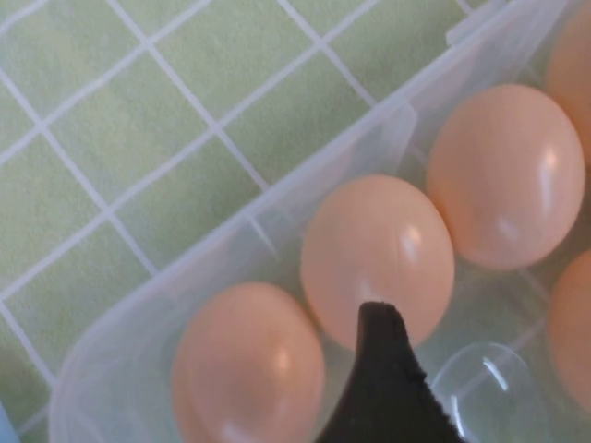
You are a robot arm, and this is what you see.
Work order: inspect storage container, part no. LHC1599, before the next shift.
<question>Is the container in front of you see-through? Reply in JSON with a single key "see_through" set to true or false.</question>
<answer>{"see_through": true}</answer>
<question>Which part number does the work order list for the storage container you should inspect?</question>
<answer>LHC1599</answer>
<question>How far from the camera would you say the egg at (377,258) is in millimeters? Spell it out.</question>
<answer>One hundred forty-two millimetres</answer>
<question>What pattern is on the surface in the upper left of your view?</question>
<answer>It has a grid of pale lines that divides the green surface into squares.</answer>
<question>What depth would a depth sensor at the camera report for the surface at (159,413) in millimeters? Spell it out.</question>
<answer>One hundred eighty-five millimetres</answer>
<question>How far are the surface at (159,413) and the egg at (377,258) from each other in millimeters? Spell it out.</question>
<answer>Ninety-five millimetres</answer>
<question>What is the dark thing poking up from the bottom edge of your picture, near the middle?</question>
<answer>It looks like a black finger of my own gripper.</answer>
